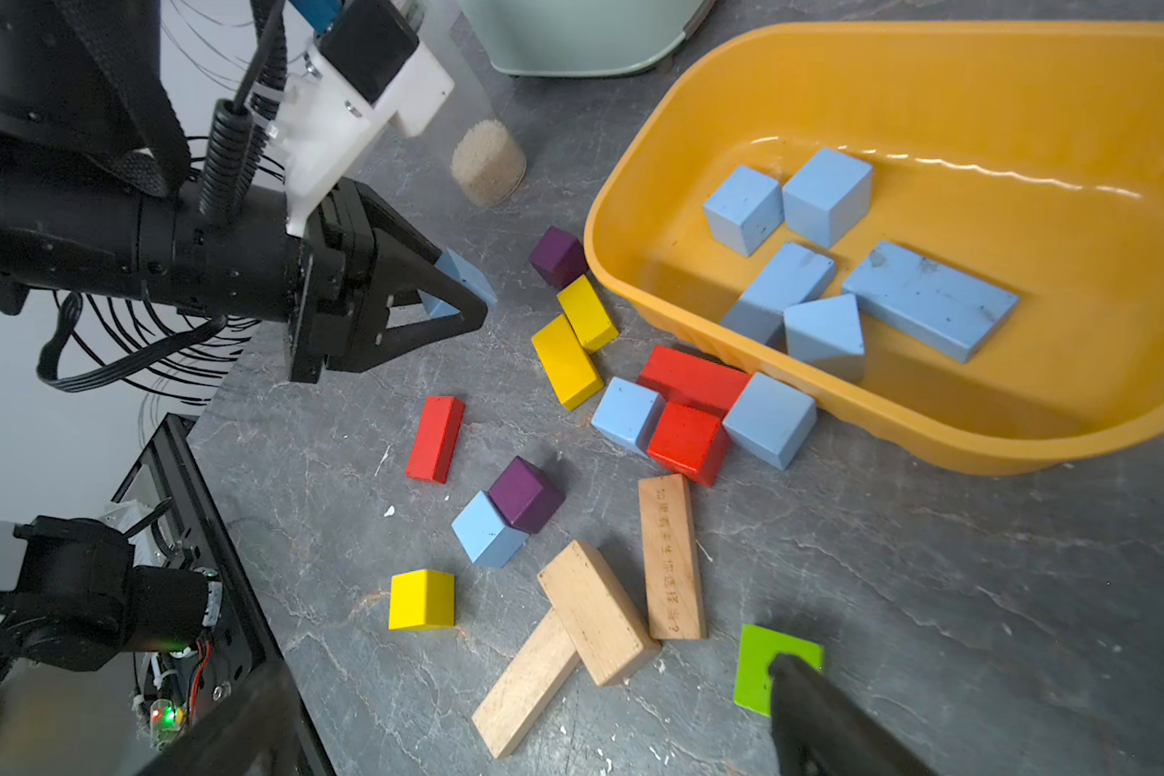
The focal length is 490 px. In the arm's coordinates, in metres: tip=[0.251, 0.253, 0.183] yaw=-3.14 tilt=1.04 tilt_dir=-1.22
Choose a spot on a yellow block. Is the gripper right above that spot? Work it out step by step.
Yellow block: at (567, 364)
Spot straight below the gripper: (717, 679)
Gap right in the image ~ -0.065 m
Gap up in the image ~ 0.171 m
Image right, in the arm's axes = (cos(yaw), sin(yaw)) = (cos(-3.14), sin(-3.14)) = (-1.000, -0.002)
Image up, in the arm's axes = (-sin(yaw), cos(yaw)) = (0.002, -1.000)
Move = gap right * image right + gap up * image up = -0.065 * (-1.000, -0.002) + 0.171 * (0.002, -1.000) = (0.065, -0.171) m
New position = tip + move = (0.251, 0.253) + (0.065, -0.171) = (0.316, 0.082) m
Distance to move = sqrt(0.065**2 + (-0.171)**2) = 0.183 m
Lined up (within 0.02 m)? 0.183 >= 0.02, so no
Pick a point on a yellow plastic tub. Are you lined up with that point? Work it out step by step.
Yellow plastic tub: at (1052, 145)
Spot straight below the gripper: (717, 679)
Gap right in the image ~ 0.182 m
Gap up in the image ~ 0.199 m
Image right, in the arm's axes = (cos(yaw), sin(yaw)) = (cos(-3.14), sin(-3.14)) = (-1.000, -0.002)
Image up, in the arm's axes = (-sin(yaw), cos(yaw)) = (0.002, -1.000)
Move = gap right * image right + gap up * image up = 0.182 * (-1.000, -0.002) + 0.199 * (0.002, -1.000) = (-0.182, -0.199) m
New position = tip + move = (0.251, 0.253) + (-0.182, -0.199) = (0.069, 0.054) m
Distance to move = sqrt((-0.182)**2 + (-0.199)**2) = 0.270 m
Lined up (within 0.02 m)? 0.270 >= 0.02, so no
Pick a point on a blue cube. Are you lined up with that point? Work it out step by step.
Blue cube: at (829, 188)
Spot straight below the gripper: (717, 679)
Gap right in the image ~ 0.097 m
Gap up in the image ~ 0.208 m
Image right, in the arm's axes = (cos(yaw), sin(yaw)) = (cos(-3.14), sin(-3.14)) = (-1.000, -0.002)
Image up, in the arm's axes = (-sin(yaw), cos(yaw)) = (0.002, -1.000)
Move = gap right * image right + gap up * image up = 0.097 * (-1.000, -0.002) + 0.208 * (0.002, -1.000) = (-0.097, -0.208) m
New position = tip + move = (0.251, 0.253) + (-0.097, -0.208) = (0.154, 0.045) m
Distance to move = sqrt((-0.097)**2 + (-0.208)**2) = 0.230 m
Lined up (within 0.02 m)? 0.230 >= 0.02, so no
